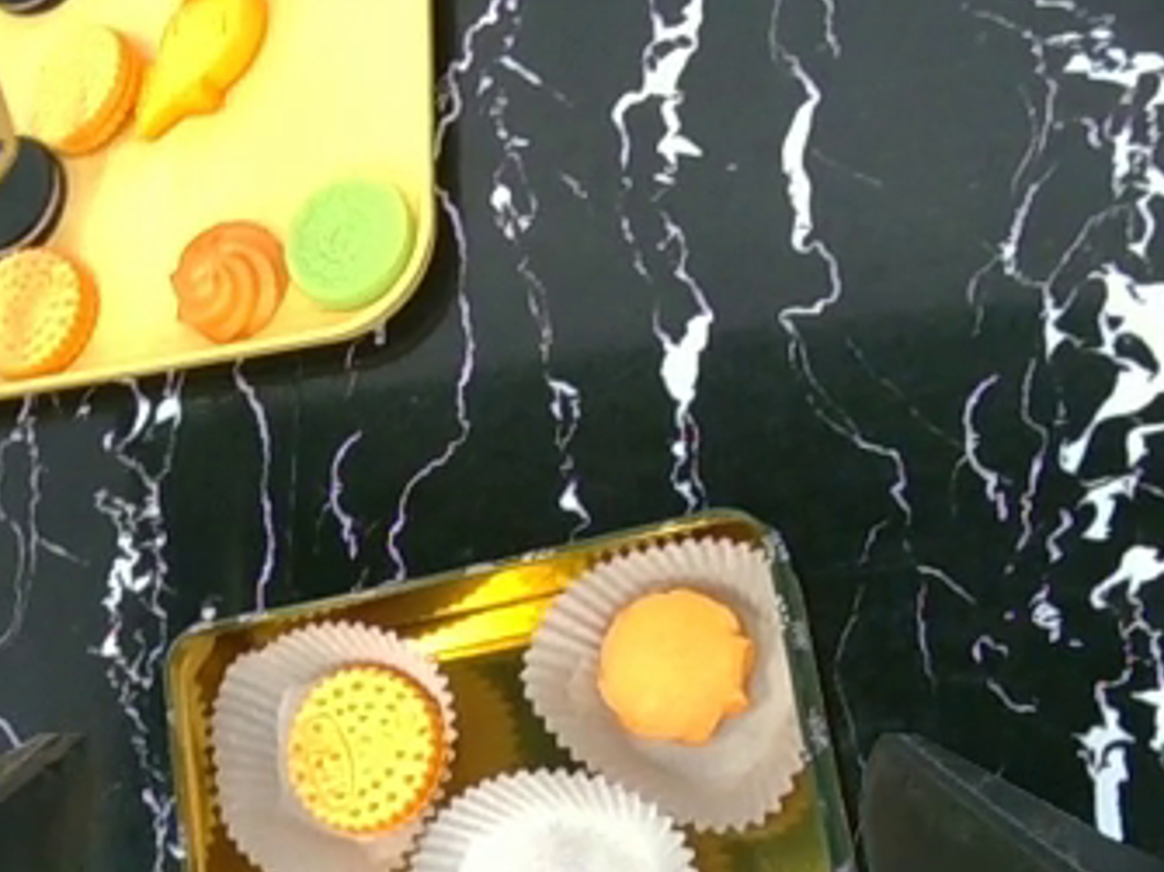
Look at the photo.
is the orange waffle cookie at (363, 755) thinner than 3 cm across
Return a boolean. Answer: false
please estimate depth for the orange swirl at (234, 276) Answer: 44.1 cm
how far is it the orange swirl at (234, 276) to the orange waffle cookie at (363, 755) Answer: 16.4 cm
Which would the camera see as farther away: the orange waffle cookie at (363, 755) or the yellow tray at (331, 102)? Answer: the yellow tray
